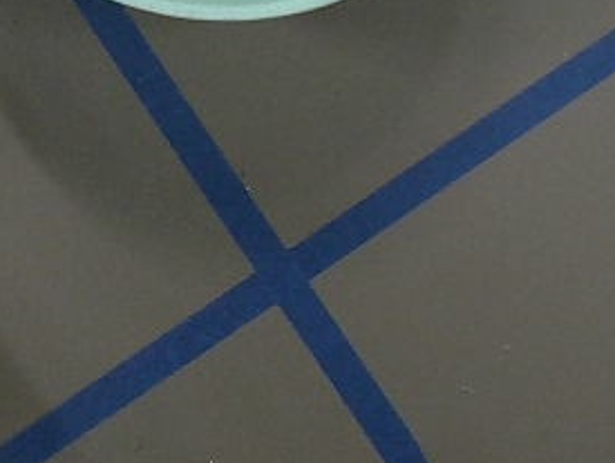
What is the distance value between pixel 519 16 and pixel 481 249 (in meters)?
0.064

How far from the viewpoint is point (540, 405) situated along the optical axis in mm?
277

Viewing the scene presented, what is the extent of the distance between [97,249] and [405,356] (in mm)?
86

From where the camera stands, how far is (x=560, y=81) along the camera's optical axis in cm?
27.4

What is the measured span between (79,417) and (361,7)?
5.15 inches

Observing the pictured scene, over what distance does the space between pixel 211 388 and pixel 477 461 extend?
2.89 inches

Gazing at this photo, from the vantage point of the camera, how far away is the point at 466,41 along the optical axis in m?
0.276

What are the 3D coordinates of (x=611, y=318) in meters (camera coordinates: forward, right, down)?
(0.275, 0.082, 0.024)

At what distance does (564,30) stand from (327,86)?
0.066 meters

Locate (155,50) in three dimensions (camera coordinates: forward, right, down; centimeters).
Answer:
(28.2, -4.0, -4.8)

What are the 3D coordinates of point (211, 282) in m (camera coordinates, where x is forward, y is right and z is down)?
(0.283, -0.025, 0.013)

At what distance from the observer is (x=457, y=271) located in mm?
278

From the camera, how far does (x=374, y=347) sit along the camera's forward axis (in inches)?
11.02

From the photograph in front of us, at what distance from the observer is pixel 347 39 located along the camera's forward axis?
0.278 metres

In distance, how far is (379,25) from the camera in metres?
0.277

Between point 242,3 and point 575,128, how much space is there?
4.00 inches

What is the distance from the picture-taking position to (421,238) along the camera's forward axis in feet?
0.913

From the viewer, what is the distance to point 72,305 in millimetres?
286
